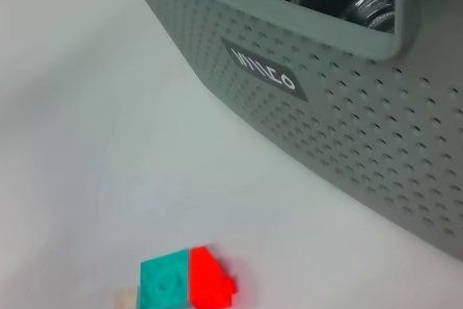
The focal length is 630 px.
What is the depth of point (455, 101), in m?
0.192
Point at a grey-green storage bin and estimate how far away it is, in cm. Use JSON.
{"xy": [407, 119], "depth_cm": 22.1}
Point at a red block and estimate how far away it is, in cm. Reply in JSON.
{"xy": [211, 286], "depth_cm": 32.9}
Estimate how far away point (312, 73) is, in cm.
25.0
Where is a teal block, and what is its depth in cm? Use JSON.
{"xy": [163, 290], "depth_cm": 34.7}
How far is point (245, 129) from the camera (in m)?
0.411
